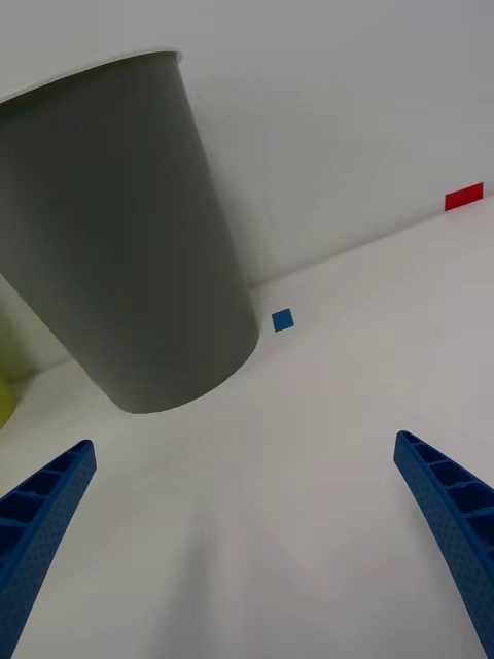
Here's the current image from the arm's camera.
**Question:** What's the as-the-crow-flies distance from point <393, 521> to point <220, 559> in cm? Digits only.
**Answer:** 8.6

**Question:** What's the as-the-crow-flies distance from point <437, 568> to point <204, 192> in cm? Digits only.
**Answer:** 26.5

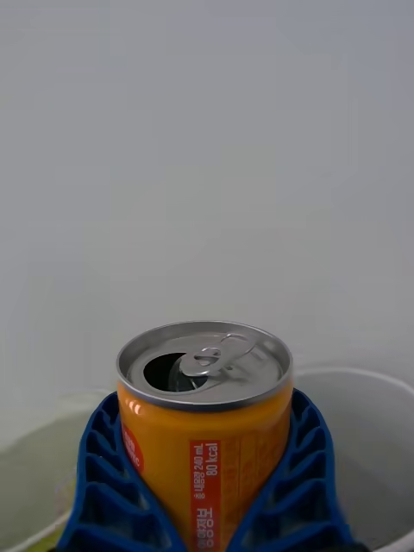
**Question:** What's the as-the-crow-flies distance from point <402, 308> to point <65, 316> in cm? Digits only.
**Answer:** 39.7

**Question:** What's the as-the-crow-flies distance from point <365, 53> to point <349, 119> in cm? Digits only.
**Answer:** 5.8

